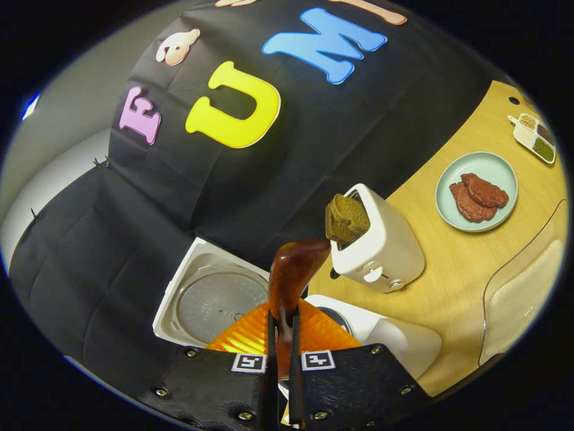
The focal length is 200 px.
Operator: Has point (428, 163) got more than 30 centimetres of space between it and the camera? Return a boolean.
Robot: true
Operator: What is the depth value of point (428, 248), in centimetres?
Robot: The image puts point (428, 248) at a depth of 33.4 centimetres.
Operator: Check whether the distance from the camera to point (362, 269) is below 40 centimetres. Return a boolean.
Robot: true
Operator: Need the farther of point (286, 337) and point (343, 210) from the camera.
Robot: Of the two, point (286, 337) and point (343, 210), the farther is point (343, 210).
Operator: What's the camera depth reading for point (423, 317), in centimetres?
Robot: The estimated depth of point (423, 317) from the camera is 24.1 centimetres.
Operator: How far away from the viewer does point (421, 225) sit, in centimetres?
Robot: Point (421, 225) sits 38.3 centimetres from the camera.
